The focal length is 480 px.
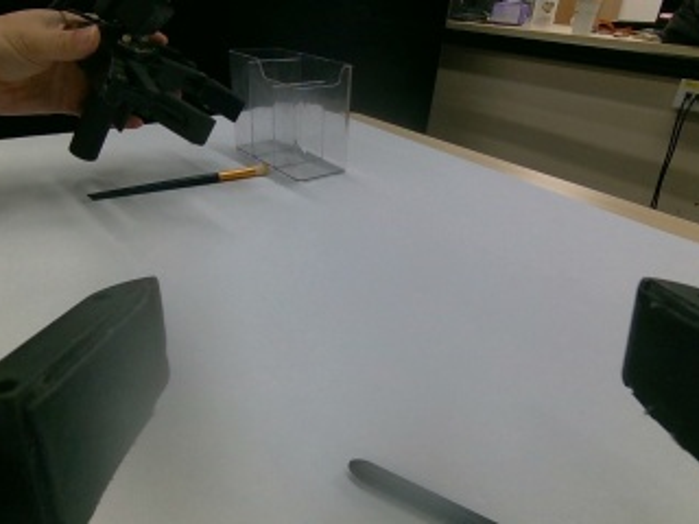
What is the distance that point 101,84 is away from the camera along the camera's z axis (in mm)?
348

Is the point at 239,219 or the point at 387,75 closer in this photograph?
the point at 239,219

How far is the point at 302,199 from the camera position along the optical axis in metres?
0.407

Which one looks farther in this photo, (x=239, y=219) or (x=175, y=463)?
(x=239, y=219)

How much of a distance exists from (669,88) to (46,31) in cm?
144.8

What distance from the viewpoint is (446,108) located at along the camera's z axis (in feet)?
5.841

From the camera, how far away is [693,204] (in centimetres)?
131.5

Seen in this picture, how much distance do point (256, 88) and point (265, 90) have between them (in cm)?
1.5

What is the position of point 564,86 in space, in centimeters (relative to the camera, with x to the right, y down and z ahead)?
(66.2, -54.1, 145.2)

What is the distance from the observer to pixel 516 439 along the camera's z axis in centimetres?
19.8

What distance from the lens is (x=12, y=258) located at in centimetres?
30.6

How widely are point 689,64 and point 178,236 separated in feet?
4.613

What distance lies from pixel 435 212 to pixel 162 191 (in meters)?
0.235

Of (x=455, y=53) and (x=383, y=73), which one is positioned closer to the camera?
(x=383, y=73)

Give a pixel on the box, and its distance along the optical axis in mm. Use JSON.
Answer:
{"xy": [291, 112], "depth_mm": 414}

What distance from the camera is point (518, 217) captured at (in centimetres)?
39.9

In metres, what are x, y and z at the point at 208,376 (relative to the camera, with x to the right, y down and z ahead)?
(-0.066, 0.054, 0.223)

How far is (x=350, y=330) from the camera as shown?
0.844 feet
